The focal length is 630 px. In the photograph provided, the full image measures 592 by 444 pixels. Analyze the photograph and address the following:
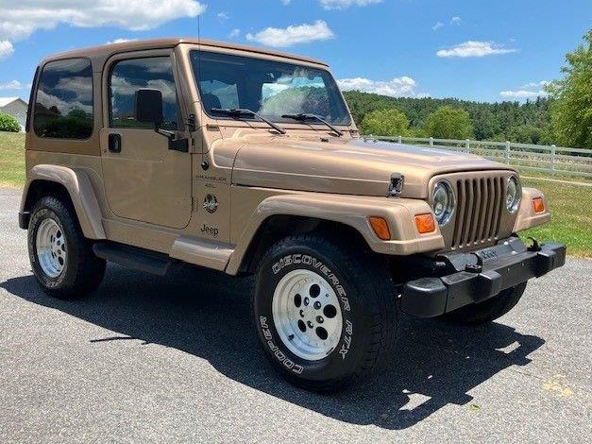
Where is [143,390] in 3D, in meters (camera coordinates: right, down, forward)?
(-0.88, 0.97, 3.65)

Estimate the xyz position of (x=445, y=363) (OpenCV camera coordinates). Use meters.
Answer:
(0.99, 0.94, 4.21)

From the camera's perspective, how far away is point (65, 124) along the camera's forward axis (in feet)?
17.8

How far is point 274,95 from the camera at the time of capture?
486cm

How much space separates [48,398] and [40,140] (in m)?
2.93

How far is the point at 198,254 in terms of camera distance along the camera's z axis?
4.24 metres

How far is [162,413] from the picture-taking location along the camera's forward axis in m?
3.38

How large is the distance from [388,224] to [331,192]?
1.73 ft

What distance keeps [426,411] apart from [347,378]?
464 millimetres

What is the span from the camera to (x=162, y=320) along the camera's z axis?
5.00 m

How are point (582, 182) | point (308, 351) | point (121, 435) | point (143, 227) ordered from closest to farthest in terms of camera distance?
point (121, 435) → point (308, 351) → point (143, 227) → point (582, 182)

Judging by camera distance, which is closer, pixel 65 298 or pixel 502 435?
pixel 502 435

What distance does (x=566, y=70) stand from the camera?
46.2m

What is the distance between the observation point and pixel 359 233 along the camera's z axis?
356cm

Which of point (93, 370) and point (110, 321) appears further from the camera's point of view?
point (110, 321)

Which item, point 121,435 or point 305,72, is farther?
point 305,72

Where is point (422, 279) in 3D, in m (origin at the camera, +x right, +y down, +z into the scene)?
(0.68, 0.31, 3.42)

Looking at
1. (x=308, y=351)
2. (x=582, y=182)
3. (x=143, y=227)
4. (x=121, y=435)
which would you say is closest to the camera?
(x=121, y=435)

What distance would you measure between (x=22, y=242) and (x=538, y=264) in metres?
6.40

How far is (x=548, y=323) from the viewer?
505 centimetres

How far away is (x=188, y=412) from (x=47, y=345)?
1.51 meters

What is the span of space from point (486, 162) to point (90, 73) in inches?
127

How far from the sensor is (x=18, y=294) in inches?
222
